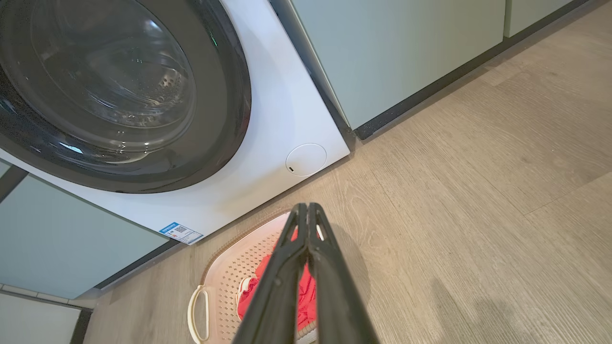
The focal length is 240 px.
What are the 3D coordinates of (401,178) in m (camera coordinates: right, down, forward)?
(0.234, 0.018, 0.564)

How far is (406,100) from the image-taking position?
60.1 cm

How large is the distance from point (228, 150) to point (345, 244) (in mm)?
335

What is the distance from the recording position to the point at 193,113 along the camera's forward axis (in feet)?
1.523

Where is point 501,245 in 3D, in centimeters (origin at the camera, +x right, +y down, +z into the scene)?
(34.0, 12.9, 39.3)

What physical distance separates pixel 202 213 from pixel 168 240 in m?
0.184

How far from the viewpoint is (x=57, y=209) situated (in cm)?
55.8

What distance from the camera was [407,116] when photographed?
0.668 metres

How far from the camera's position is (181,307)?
2.220 feet

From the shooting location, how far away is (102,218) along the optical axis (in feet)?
2.013

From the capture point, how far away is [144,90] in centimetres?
44.5

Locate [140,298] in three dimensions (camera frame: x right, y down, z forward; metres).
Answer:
(-0.570, 0.444, 0.799)

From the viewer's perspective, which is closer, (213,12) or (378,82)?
(213,12)

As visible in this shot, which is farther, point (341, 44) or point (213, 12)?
point (341, 44)

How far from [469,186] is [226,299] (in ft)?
1.846

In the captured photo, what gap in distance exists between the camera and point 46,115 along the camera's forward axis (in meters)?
0.416

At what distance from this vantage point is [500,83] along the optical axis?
1.901 feet

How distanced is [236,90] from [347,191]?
365 millimetres

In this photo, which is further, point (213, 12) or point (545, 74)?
point (545, 74)

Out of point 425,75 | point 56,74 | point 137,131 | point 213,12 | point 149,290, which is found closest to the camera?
point 213,12

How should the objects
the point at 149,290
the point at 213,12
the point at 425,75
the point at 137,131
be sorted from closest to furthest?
the point at 213,12 < the point at 137,131 < the point at 425,75 < the point at 149,290

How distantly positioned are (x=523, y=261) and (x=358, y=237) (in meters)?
0.286

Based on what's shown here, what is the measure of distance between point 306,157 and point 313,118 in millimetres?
115
